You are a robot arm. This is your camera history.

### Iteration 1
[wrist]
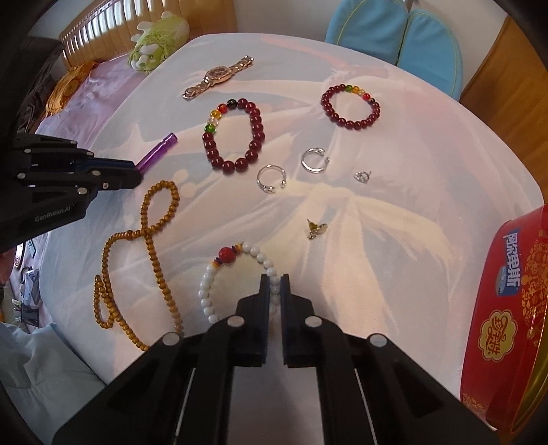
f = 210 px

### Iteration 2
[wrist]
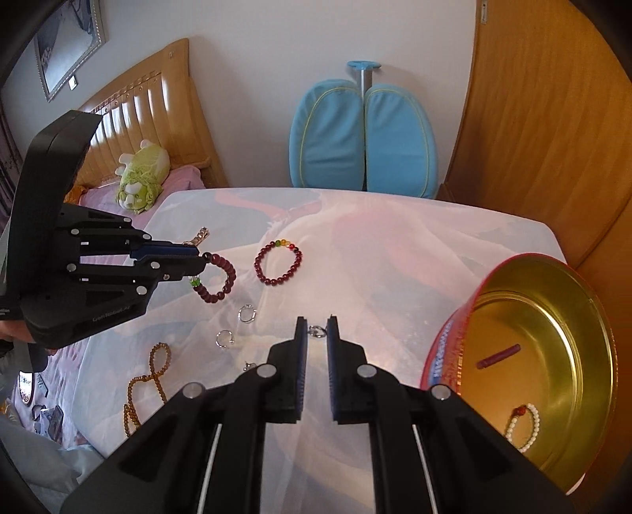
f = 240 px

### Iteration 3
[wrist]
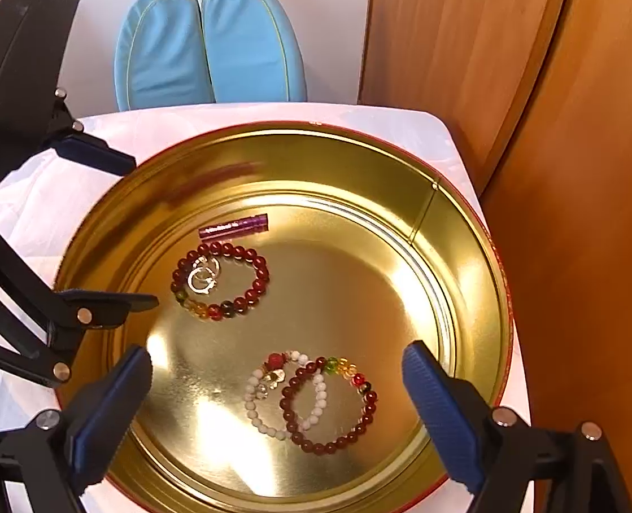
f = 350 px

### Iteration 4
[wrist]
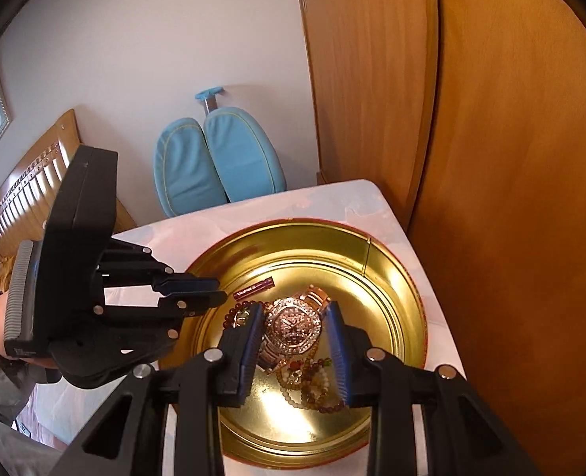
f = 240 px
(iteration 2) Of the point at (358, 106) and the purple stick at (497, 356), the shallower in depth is the purple stick at (497, 356).
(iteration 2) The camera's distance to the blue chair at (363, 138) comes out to 24.0 in.
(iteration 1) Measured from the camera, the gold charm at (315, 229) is 5.5 in away.
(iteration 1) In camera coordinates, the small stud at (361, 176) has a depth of 6.0 in.
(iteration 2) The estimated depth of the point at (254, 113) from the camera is 32.7 in.
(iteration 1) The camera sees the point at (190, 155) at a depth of 6.4 in.
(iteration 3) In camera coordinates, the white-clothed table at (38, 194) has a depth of 12.1 in.
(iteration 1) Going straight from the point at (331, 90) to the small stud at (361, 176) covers 4.0 in.
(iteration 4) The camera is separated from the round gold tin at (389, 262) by 9.7 in.
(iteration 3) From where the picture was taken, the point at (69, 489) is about 1.7 in away.
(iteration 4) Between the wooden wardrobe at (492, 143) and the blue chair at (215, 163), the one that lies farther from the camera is the blue chair.
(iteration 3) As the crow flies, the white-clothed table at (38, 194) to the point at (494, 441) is 17.9 in.
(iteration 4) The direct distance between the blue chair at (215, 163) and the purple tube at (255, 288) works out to 22.3 in.
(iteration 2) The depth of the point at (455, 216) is 13.0 in.
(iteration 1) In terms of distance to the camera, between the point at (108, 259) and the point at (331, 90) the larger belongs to the point at (331, 90).
